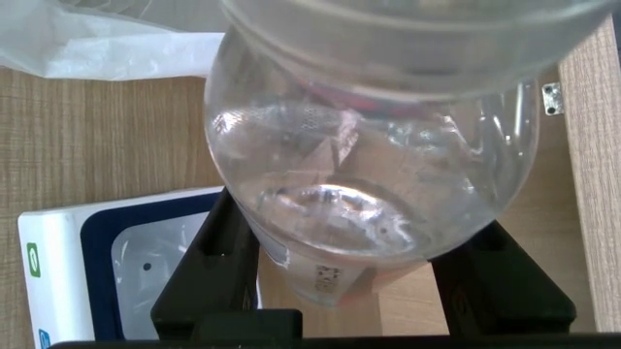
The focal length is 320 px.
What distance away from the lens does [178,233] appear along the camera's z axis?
0.194m

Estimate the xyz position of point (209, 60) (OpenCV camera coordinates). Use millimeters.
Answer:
(-67, -74, 209)

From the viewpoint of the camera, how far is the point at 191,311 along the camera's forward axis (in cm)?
6.8

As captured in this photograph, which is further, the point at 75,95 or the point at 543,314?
the point at 75,95

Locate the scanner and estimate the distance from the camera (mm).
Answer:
(107, 262), 166 mm

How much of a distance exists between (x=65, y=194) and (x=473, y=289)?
9.30 inches

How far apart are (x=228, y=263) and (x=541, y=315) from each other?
69 millimetres

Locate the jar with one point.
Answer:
(377, 184)

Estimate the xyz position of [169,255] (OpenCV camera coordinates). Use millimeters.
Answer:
(-84, 49, 189)

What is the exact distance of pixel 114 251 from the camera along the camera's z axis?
0.168 m

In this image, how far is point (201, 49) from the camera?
0.676 feet

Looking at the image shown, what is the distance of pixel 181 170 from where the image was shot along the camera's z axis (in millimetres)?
266

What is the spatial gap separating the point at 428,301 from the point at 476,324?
1.195 feet

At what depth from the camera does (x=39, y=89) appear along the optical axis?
0.200 metres

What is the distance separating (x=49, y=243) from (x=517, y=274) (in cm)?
19.8

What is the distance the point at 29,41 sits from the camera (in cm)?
16.2

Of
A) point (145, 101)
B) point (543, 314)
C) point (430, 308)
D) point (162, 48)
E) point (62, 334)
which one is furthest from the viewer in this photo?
point (430, 308)

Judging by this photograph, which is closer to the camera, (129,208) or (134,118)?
(129,208)

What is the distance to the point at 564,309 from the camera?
0.064m
